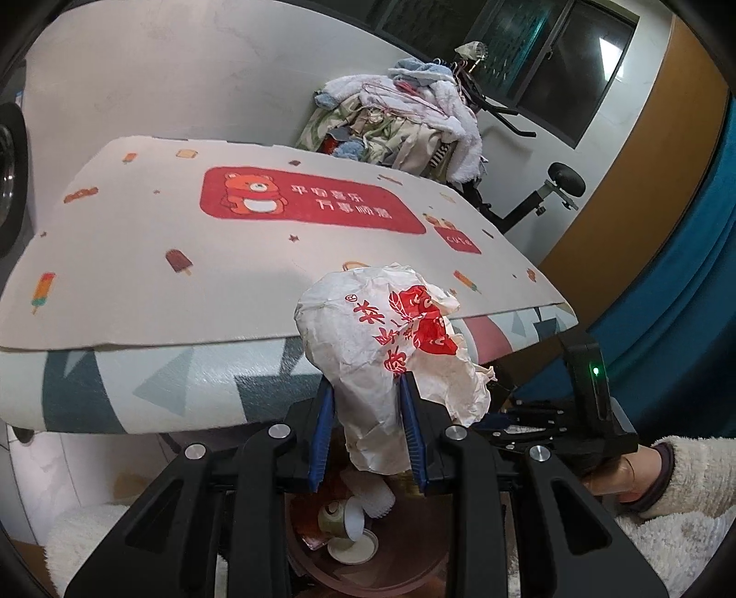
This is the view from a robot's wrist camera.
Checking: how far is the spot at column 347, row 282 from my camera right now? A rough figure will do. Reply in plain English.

The distance from the camera to the spot at column 347, row 282 is 14cm.

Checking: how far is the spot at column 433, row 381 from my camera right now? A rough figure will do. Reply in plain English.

The distance from the camera to the spot at column 433, row 381 is 14cm.

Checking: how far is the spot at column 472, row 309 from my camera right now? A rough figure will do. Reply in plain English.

The distance from the camera to the spot at column 472, row 309 is 38cm.

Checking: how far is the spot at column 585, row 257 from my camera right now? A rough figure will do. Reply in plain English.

The distance from the camera to the spot at column 585, row 257 is 75cm.

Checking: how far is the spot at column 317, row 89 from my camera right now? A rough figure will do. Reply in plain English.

The distance from the camera to the spot at column 317, row 89 is 103cm.

